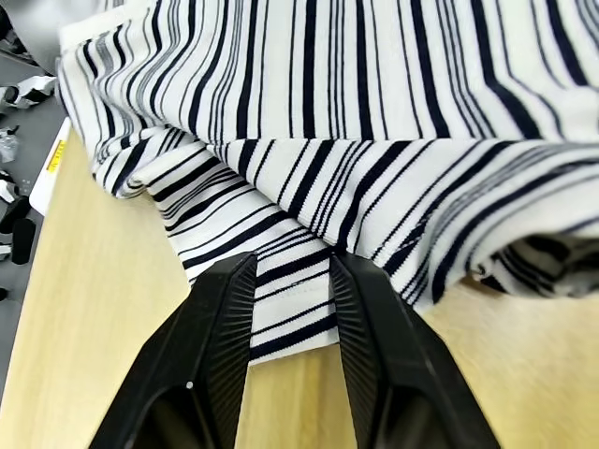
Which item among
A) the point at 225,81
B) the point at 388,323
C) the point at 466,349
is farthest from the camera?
the point at 225,81

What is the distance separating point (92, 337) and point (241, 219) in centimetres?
9.9

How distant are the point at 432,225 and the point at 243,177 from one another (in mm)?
72

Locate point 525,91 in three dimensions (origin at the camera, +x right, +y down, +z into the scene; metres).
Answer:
(0.073, -0.048, 0.091)

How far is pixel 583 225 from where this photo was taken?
0.208 ft

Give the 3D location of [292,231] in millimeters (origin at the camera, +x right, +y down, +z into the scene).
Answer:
(-2, -4, 112)

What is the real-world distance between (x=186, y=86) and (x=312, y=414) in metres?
0.14

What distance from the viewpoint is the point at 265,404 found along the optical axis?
0.11 metres

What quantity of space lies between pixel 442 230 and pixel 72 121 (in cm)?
18.3

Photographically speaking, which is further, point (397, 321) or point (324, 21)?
point (324, 21)

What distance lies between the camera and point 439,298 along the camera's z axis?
0.286 ft

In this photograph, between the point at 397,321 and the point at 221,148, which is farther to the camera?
the point at 221,148

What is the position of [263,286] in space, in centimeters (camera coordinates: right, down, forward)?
(-1.4, 1.8, 11.1)

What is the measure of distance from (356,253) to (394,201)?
2.1 centimetres

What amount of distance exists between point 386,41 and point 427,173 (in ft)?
0.19

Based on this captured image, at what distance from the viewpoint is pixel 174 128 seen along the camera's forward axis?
0.423ft

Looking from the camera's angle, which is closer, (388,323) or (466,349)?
(388,323)

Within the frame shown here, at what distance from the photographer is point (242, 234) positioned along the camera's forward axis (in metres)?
0.12

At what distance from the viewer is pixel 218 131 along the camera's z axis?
12.0cm

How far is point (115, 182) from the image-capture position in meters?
0.13

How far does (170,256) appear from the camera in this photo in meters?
0.13

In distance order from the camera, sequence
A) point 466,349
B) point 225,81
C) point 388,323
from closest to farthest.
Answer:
point 388,323
point 466,349
point 225,81

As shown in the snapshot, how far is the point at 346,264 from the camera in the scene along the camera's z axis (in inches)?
3.29
